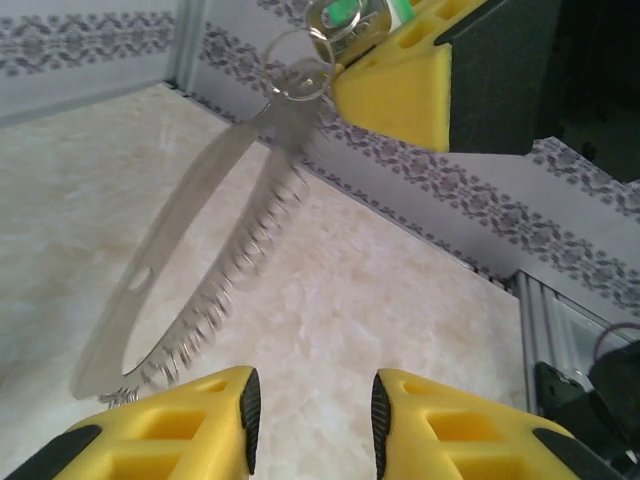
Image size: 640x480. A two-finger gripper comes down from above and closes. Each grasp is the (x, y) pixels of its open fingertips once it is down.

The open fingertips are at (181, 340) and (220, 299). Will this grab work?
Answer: No

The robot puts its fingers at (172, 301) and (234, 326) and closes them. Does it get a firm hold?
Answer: Yes

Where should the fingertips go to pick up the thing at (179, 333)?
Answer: [[173, 303], [230, 333]]

